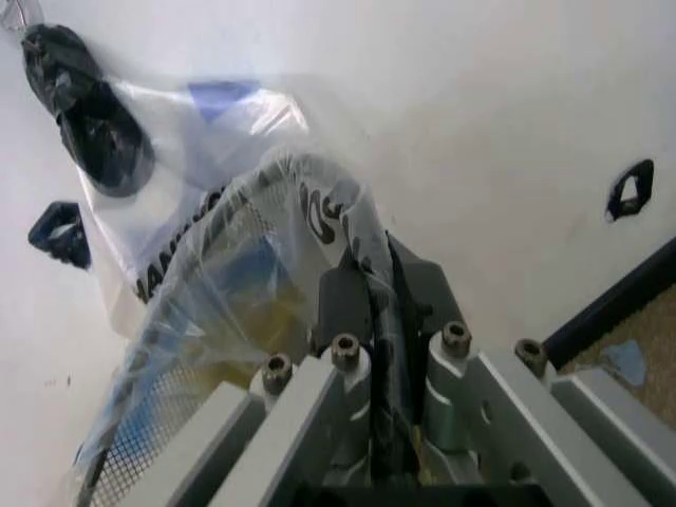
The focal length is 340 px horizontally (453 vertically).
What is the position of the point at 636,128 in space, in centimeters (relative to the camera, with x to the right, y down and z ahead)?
(33.8, -10.7, 37.7)

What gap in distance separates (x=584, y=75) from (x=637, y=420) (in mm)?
383

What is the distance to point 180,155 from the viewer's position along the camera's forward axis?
0.313 m

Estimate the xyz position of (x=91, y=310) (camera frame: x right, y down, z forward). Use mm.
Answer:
(-271, 45, 378)

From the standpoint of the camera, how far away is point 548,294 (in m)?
0.448

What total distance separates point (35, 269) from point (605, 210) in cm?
64.8

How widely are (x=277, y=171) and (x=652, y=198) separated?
491mm

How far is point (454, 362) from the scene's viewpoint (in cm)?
8.7

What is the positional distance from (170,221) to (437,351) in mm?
295

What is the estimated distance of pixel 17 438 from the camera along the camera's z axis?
43.2 cm

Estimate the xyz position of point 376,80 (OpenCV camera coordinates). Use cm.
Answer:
(4.0, -12.5, 32.3)

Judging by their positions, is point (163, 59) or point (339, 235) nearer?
point (339, 235)

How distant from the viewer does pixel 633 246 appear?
437 mm

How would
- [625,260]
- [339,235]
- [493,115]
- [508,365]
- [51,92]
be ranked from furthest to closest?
[625,260], [493,115], [51,92], [339,235], [508,365]

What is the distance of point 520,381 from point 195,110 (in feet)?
0.959

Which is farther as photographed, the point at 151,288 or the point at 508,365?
the point at 151,288

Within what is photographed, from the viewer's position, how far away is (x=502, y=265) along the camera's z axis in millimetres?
421

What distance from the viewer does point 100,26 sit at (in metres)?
0.280

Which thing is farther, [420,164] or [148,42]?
[420,164]

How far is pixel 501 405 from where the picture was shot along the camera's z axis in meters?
0.073

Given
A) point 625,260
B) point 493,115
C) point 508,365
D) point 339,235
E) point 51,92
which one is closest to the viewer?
point 508,365

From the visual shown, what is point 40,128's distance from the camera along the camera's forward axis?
1.000 ft

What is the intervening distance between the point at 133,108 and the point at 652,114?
0.533 metres
